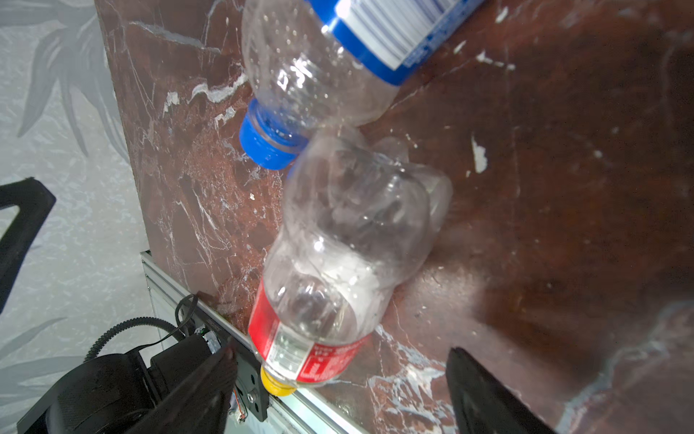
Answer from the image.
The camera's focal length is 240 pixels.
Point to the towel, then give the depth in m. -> I don't see the towel anywhere in the frame.
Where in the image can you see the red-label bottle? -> [338, 244]
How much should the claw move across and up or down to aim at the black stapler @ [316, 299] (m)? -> I'd need a view that shows the black stapler, and this one doesn't.
